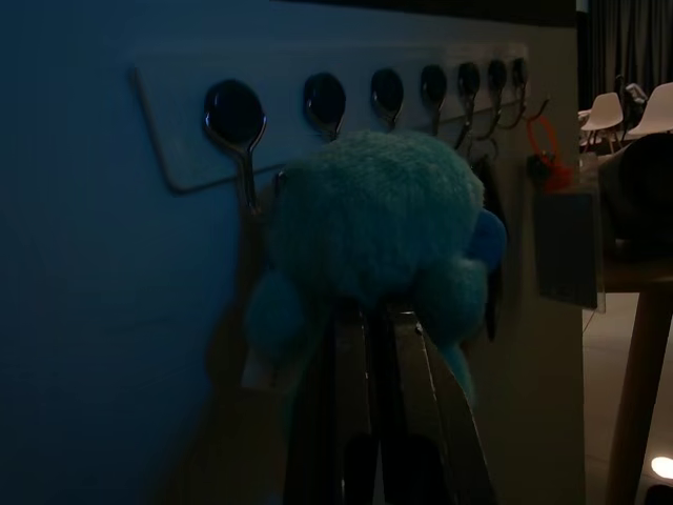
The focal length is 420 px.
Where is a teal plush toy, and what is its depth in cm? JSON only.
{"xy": [376, 216], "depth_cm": 10.5}
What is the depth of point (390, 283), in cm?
10.6
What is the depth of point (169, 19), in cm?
12.3
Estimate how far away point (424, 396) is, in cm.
7.2
